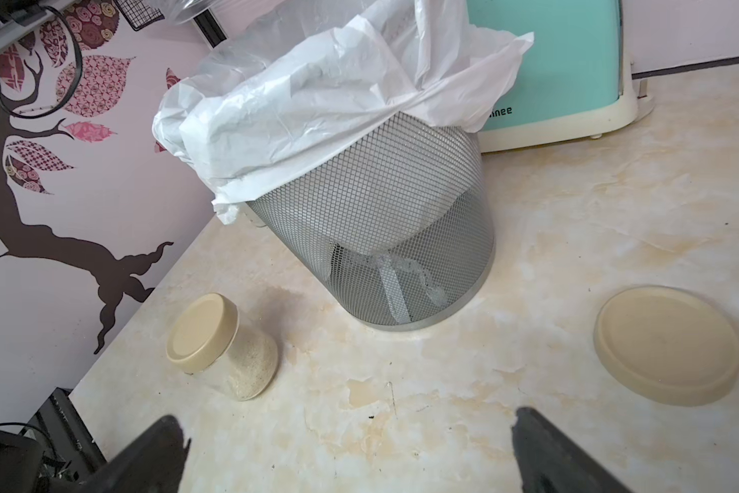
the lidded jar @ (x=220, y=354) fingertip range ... 0.31 meters
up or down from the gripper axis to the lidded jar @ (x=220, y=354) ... down
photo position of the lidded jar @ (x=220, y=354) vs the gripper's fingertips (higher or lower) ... higher
